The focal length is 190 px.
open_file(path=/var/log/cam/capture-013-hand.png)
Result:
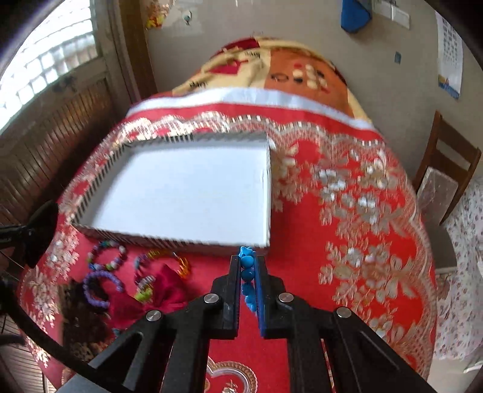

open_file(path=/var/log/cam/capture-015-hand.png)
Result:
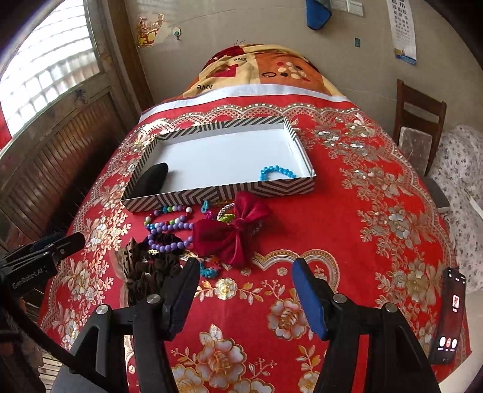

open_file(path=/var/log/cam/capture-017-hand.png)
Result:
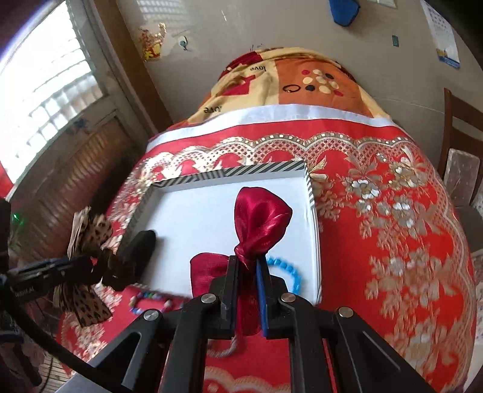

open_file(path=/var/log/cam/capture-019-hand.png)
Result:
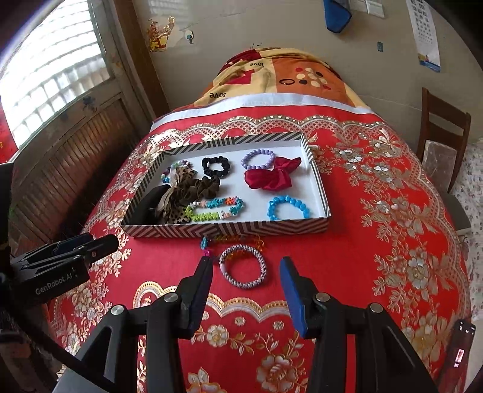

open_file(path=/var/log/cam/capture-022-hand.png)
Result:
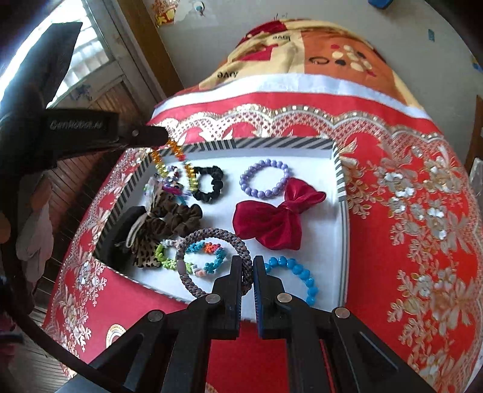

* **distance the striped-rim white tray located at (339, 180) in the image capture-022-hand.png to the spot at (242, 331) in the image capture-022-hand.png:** 19.0 centimetres
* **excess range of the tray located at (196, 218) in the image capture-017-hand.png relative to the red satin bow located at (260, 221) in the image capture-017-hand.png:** 20.3 centimetres
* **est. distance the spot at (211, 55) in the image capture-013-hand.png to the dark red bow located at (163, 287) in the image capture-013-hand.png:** 79.1 centimetres
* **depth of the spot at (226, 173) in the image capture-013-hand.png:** 30.6 centimetres
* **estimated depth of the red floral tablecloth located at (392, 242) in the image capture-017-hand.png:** 19.8 centimetres
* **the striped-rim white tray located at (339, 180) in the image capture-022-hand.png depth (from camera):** 19.0 centimetres
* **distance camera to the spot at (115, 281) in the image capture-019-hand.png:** 24.9 centimetres
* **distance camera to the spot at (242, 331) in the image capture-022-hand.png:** 15.6 centimetres
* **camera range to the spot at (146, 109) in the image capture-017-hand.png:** 65.5 centimetres
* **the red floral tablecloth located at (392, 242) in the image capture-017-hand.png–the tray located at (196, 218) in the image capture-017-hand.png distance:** 32.0 centimetres
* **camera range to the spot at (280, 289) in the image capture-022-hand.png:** 8.9 centimetres
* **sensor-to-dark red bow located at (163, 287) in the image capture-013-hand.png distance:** 17.5 centimetres
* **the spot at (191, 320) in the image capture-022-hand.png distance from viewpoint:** 6.4 centimetres
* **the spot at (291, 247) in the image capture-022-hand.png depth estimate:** 16.9 centimetres
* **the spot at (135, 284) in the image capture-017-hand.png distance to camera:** 22.5 centimetres
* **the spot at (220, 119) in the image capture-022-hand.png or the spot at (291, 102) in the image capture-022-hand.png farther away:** the spot at (220, 119) in the image capture-022-hand.png
